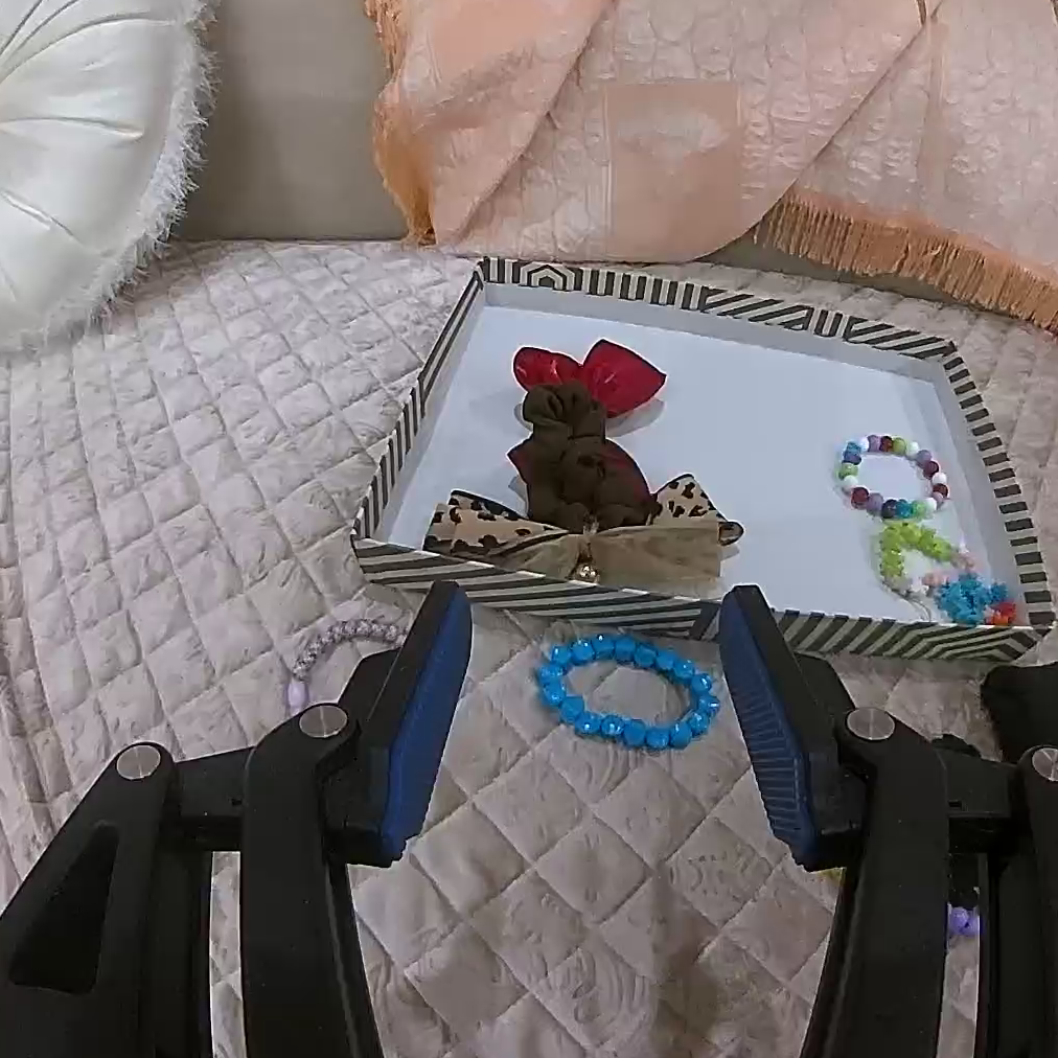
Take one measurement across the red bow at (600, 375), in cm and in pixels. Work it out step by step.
True size ~ 7.6 cm
Edge pixels: (520, 349), (654, 393)
Size in pixels = sqrt((654 - 520)**2 + (393 - 349)**2) = 141 px
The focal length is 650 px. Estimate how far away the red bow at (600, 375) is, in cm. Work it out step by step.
Depth = focal length * true size / size in pixels = 650 * 7.6 / 141 = 35.0 cm
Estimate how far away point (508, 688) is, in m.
0.25
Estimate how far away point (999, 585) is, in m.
0.29
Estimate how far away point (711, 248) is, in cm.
47.6
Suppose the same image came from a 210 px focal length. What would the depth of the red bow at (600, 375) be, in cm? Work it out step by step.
Depth = focal length * true size / size in pixels = 210 * 7.6 / 141 = 11.3 cm
